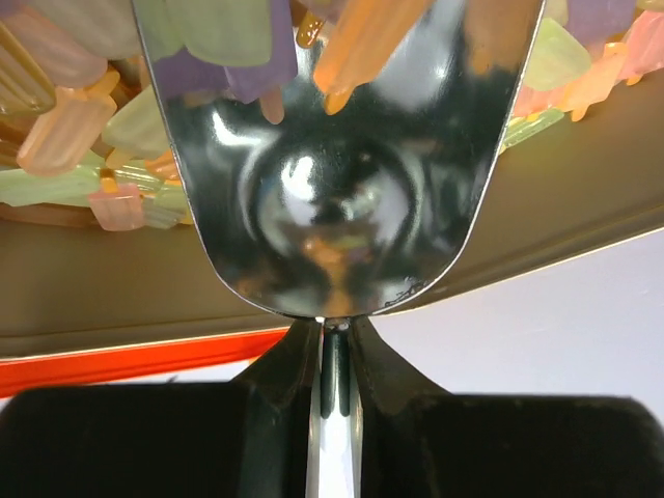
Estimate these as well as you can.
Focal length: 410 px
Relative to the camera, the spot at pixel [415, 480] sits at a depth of 38 millimeters.
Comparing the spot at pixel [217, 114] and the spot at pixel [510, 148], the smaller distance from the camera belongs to the spot at pixel [217, 114].
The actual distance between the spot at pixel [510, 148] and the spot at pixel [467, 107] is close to 89 millimeters.
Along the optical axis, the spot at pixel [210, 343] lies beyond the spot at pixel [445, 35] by 265 millimeters.
